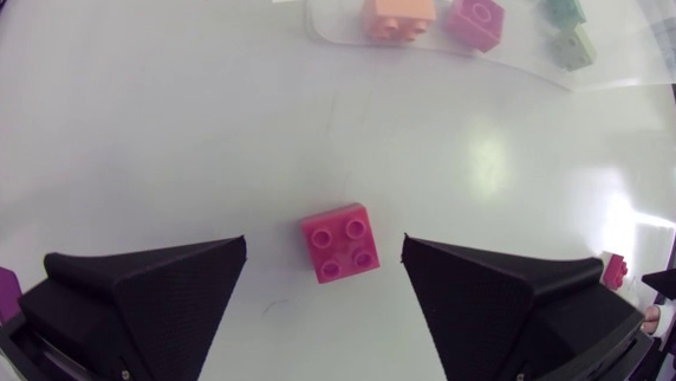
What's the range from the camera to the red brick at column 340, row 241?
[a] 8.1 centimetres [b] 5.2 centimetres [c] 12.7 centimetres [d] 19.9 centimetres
c
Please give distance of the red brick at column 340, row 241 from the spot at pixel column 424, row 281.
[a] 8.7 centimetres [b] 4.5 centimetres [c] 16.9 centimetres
b
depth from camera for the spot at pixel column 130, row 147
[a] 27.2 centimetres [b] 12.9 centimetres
b
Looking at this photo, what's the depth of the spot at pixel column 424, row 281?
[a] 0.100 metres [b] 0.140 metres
a
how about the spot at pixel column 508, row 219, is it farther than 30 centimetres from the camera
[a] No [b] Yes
a
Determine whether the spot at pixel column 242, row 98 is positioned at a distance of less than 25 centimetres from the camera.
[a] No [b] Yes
b
